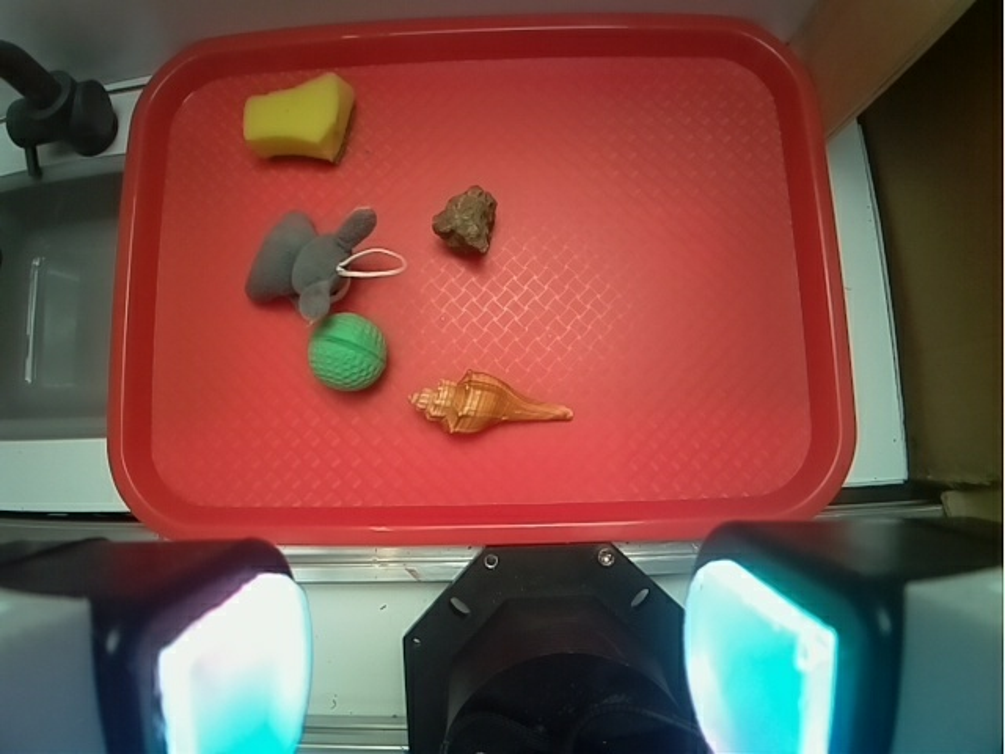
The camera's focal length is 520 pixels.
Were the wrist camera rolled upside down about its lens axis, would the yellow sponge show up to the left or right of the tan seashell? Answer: right
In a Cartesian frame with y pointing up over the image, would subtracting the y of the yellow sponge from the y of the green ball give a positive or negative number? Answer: negative
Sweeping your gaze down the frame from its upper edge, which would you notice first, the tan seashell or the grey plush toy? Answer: the grey plush toy
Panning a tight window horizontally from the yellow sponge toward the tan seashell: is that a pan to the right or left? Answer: right
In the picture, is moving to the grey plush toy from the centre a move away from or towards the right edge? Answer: away from
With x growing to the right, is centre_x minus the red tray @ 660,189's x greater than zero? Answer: no
